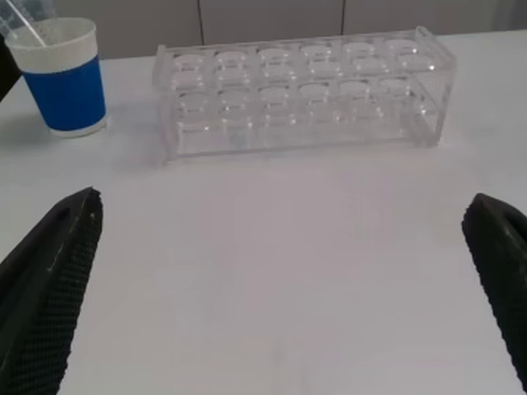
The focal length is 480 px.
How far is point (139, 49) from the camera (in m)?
1.273
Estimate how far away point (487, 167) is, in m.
0.380
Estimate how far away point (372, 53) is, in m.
0.402
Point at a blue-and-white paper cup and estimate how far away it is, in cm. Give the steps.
Location: (58, 65)
Edge pixels: (49, 19), (63, 136)
Size in pixels = √((63 − 49)² + (136 − 19)²) = 118 px
Actual size ≈ 10.7 cm
Distance = focal length × actual size ÷ size in pixels = 480 × 10.7 ÷ 118 = 43.5 cm
